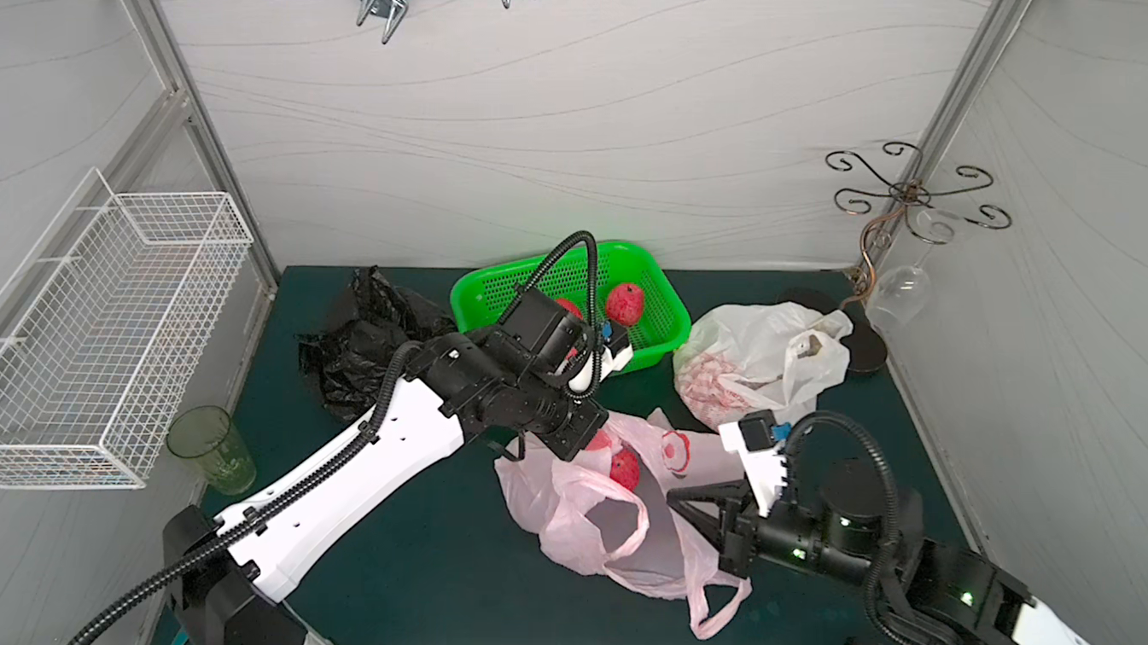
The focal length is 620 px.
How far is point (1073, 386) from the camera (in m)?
0.786
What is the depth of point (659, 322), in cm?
112.2
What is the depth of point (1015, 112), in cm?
89.0
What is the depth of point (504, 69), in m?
0.958
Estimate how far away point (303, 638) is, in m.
0.467
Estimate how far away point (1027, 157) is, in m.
0.868
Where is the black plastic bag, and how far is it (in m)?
(374, 328), 0.976 m
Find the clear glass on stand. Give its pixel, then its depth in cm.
(904, 287), 89.2 cm
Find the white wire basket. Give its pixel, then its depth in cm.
(78, 363), 70.4 cm
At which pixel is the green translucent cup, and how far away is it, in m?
(201, 433), 0.858 m
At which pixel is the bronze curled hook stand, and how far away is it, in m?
(930, 219), 0.831 m
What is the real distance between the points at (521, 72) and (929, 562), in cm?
81.4
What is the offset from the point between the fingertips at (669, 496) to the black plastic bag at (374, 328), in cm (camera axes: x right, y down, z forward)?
-39.9, -17.9, 31.7
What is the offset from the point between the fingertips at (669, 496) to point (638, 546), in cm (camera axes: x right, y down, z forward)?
-4.0, 3.5, -5.2
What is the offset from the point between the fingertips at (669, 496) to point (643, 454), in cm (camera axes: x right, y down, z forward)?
-1.4, -2.8, 8.2
